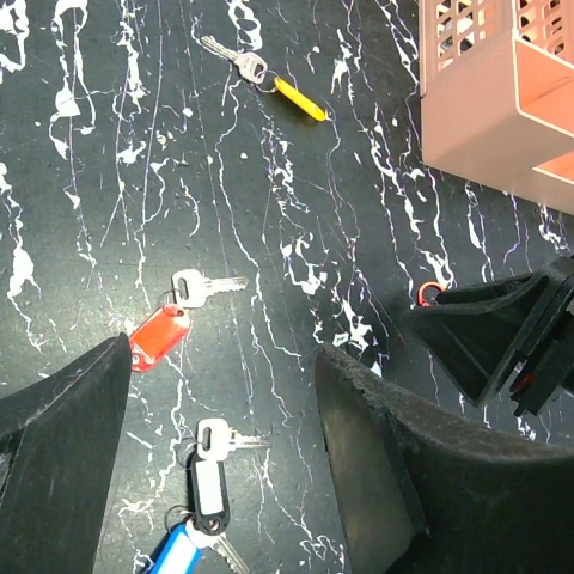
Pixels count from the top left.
Operator: Would a rule saying the gripper must be to the right of the yellow-tagged key @ column 297, row 98, in the camera's view, be satisfied?
Robot: no
Operator: If a wiper moved leftward across the whole photo, which would it pass later, the yellow-tagged key @ column 297, row 98 or the red-tagged key @ column 160, row 336?
Robot: the red-tagged key
Operator: If this photo were flipped upside down, would the yellow-tagged key @ column 297, row 98 appear below the red-tagged key @ column 160, row 336?
Robot: yes
Operator: Which way, right or left, should the red-tagged key @ column 160, row 336 be pushed, as seen from the camera, to bring it to the middle of the picture?
Robot: right
